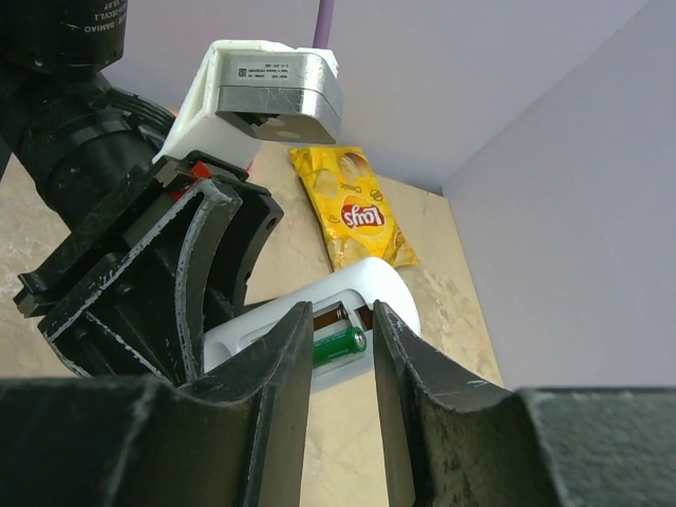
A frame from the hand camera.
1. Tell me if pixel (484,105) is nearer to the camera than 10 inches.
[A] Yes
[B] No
B
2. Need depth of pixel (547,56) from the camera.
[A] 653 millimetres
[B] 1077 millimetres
A
